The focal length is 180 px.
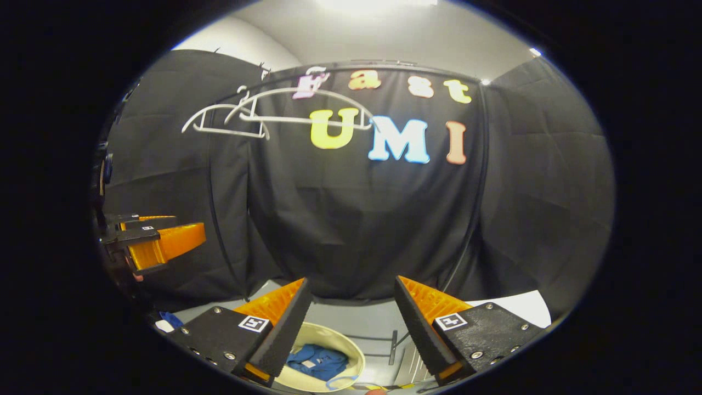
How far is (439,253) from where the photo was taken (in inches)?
40.06

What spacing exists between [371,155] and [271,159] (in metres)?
0.641

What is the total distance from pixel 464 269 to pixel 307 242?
1081 millimetres

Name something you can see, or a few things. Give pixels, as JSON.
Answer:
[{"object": "blue clothes", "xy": [318, 362]}, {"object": "hamper", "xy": [343, 341]}, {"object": "blue loop handle", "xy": [340, 381]}]

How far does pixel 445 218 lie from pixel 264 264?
1.258 m

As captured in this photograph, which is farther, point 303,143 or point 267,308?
point 303,143

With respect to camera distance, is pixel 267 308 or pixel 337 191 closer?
pixel 267 308

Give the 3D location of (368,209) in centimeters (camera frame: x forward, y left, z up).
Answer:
(98.5, -9.1, -5.2)

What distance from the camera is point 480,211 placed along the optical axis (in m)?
0.844

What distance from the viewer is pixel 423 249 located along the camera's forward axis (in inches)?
39.49

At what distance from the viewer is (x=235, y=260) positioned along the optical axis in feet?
2.990

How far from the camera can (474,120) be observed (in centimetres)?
84.9

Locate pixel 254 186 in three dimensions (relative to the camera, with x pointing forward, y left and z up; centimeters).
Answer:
(106.8, 66.0, 11.4)

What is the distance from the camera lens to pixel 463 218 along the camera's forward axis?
0.952 meters

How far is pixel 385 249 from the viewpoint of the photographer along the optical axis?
3.312 feet

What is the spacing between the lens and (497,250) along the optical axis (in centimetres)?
67.2

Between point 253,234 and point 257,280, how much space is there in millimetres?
385

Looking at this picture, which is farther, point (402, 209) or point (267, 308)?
point (402, 209)
